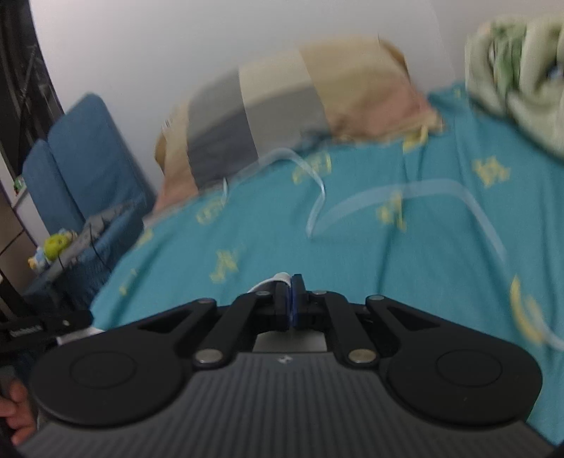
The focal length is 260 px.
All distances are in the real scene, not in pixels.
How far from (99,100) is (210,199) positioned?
80.0cm

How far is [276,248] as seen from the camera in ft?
0.977

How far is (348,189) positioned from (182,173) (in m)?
0.454

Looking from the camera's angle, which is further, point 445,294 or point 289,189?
point 289,189

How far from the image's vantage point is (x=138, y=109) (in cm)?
82.7

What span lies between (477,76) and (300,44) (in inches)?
22.46

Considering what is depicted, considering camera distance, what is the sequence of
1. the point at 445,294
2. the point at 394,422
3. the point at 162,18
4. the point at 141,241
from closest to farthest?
the point at 394,422, the point at 445,294, the point at 141,241, the point at 162,18

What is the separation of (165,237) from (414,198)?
410 mm

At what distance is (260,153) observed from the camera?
55.9cm

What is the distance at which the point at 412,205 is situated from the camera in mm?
273

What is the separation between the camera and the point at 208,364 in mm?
54

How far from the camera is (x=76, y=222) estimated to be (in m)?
0.903

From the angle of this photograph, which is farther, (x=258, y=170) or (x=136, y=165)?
(x=136, y=165)

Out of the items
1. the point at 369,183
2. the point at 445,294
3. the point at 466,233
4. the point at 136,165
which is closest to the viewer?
the point at 445,294

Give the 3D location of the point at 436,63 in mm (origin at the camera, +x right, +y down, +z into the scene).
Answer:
(536, -561, 709)

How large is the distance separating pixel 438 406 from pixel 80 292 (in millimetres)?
982

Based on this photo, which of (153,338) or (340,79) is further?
(340,79)

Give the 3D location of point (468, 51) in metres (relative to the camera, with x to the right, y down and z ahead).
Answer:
(0.350, -0.325, 0.337)

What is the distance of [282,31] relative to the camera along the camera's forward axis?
2.258 ft

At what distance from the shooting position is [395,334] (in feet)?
0.211

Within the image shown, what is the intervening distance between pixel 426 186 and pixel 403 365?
0.947ft

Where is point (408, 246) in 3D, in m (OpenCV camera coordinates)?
(0.113, 0.025, 0.228)

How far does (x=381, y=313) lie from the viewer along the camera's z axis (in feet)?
0.251
